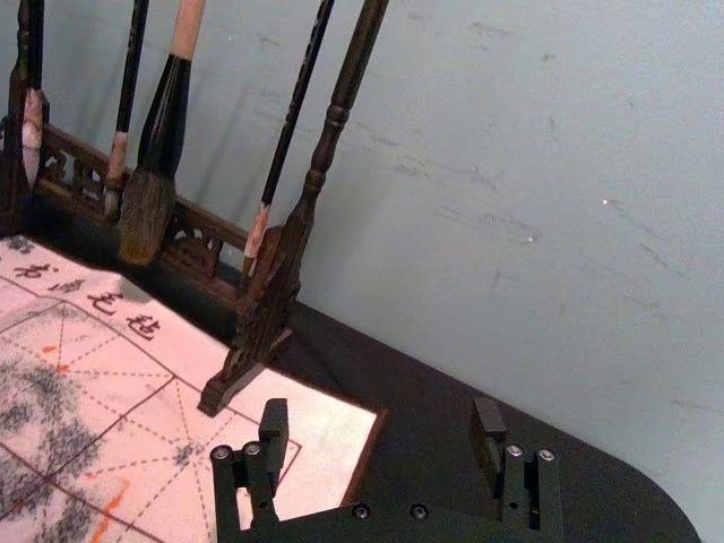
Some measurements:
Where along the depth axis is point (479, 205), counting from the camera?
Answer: It's about 37.2cm away.
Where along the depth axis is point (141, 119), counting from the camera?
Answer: It's about 44.1cm away.
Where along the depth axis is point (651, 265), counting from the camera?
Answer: It's about 34.9cm away.
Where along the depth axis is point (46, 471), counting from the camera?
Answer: It's about 22.2cm away.
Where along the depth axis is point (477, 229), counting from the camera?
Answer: It's about 37.8cm away.
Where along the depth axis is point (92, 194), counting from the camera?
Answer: It's about 35.1cm away.
